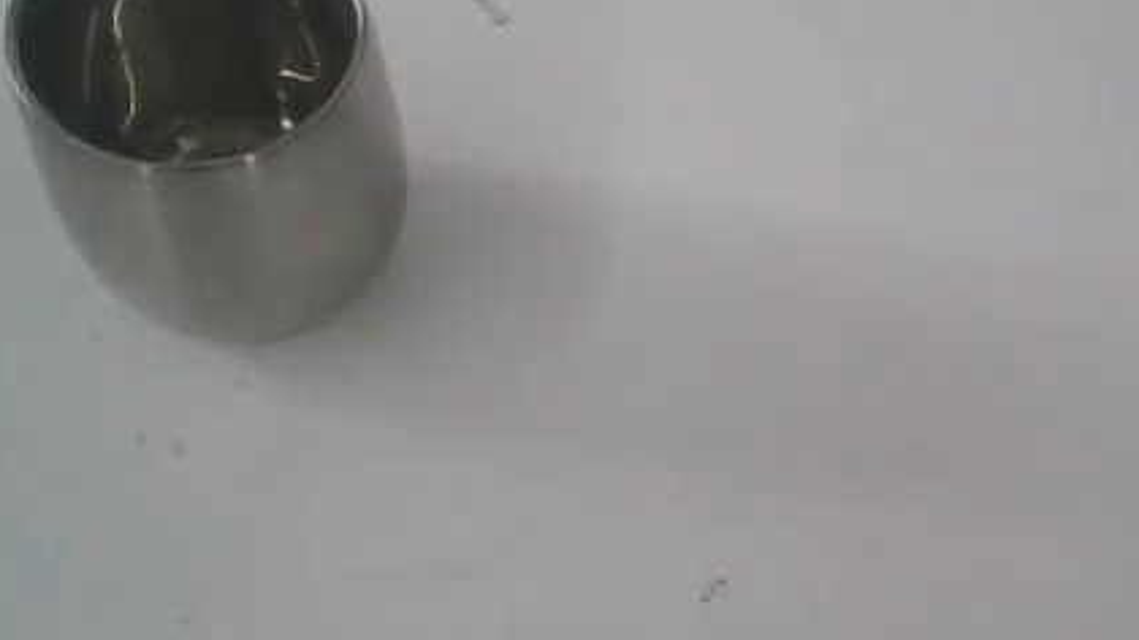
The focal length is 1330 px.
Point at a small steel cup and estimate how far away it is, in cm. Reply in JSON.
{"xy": [207, 98], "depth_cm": 34.0}
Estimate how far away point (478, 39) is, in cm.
39.1
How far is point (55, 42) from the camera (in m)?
0.289
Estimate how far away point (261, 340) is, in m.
0.334
